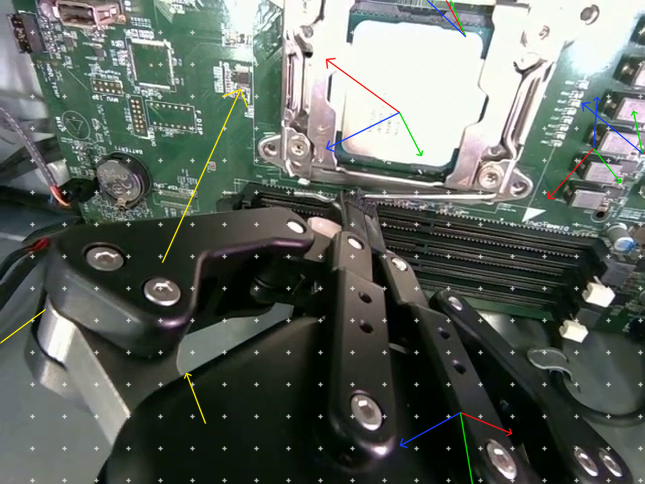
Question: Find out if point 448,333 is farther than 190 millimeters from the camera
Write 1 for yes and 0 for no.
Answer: 0

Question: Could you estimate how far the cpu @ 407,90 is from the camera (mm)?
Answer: Roughly 127 millimeters.

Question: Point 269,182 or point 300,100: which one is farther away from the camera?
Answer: My answer is point 269,182.

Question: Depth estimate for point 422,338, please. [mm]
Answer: Roughly 94 millimeters.

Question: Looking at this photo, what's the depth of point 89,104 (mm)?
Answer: Roughly 159 millimeters.

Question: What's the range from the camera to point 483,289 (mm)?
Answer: Somewhere near 173 millimeters.

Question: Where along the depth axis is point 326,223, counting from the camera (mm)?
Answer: 135 millimeters from the camera.

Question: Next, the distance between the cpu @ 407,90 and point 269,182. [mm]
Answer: They're about 66 millimeters apart.

